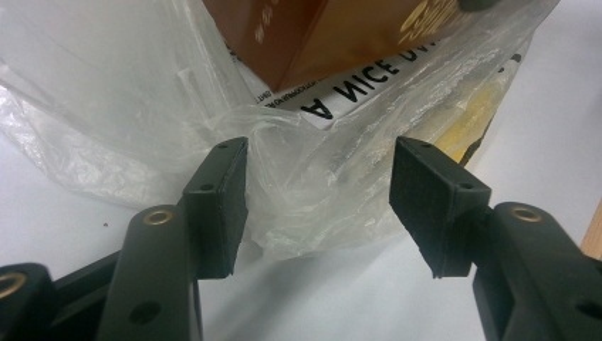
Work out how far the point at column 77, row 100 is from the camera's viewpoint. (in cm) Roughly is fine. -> ~12 cm
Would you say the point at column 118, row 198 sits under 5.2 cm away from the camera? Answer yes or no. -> No
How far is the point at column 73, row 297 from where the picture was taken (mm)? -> ~60 mm
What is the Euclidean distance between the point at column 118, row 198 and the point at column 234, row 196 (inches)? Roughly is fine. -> ~2 in
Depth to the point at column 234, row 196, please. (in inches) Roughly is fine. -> ~3 in
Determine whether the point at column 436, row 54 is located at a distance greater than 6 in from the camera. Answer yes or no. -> Yes
